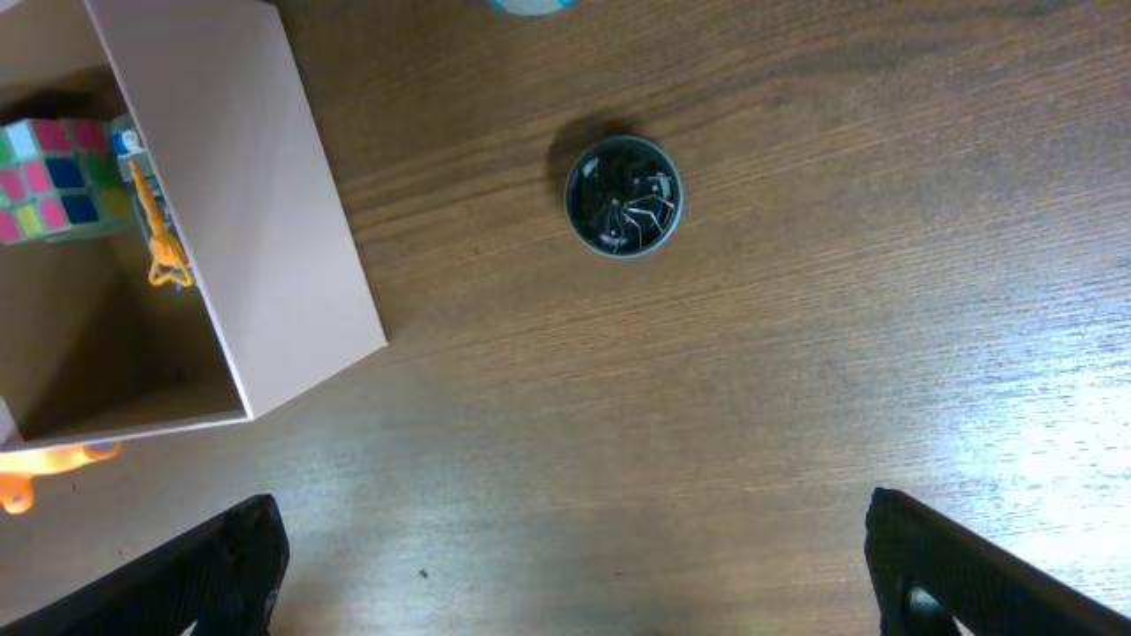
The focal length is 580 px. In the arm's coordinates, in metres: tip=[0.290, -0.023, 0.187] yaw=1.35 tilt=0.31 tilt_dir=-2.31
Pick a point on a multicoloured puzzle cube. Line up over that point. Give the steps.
Multicoloured puzzle cube: pixel (64, 196)
Going straight down, the gripper lands at: (673, 281)
Error right in the picture ≈ -0.322 m
Error up in the picture ≈ 0.036 m
Picture right, in the arm's axes = (cos(yaw), sin(yaw)) = (cos(1.35), sin(1.35)) = (0.219, 0.976)
Picture up, in the arm's axes = (-sin(yaw), cos(yaw)) = (-0.976, 0.219)
Move = error right × picture right + error up × picture up = -0.322 × (0.219, 0.976) + 0.036 × (-0.976, 0.219) = (-0.106, -0.306) m
Target = tip + move = (0.290, -0.023) + (-0.106, -0.306) = (0.184, -0.329) m
Length of the move = √((-0.106)² + (-0.306)²) = 0.324 m
Lined up before the move (within 0.02 m)? 0.324 ≥ 0.02, so no
